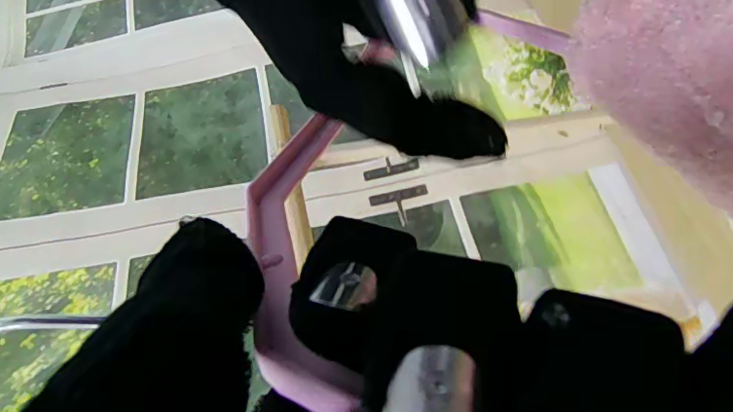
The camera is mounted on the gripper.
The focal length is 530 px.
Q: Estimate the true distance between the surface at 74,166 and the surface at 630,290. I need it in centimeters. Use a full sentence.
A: The vector from the surface at 74,166 to the surface at 630,290 has a length of 74.1 centimeters.
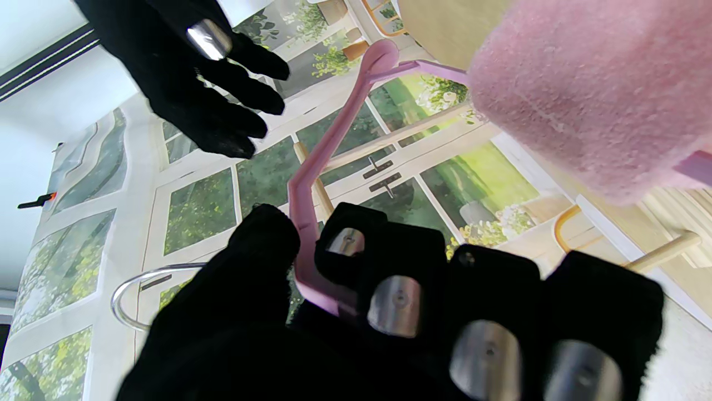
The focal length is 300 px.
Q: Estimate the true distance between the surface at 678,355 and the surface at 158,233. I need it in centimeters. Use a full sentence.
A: The vector from the surface at 678,355 to the surface at 158,233 has a length of 100.4 centimeters.
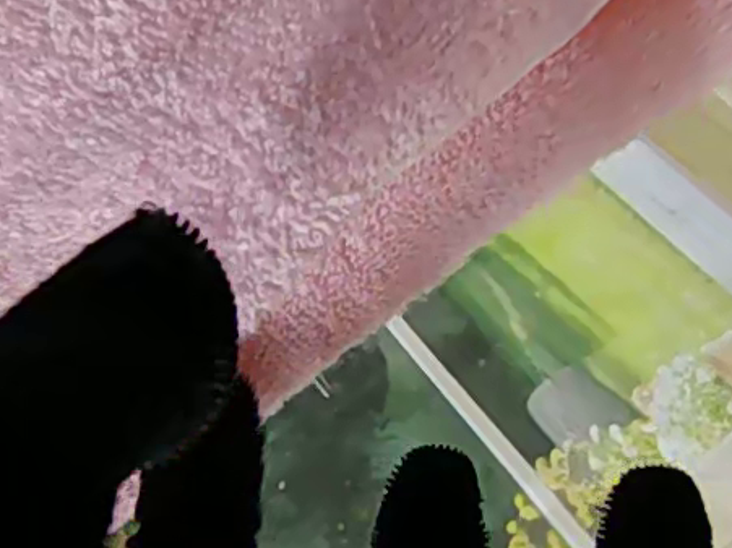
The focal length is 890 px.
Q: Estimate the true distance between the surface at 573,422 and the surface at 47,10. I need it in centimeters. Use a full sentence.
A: The vector from the surface at 573,422 to the surface at 47,10 has a length of 49.7 centimeters.
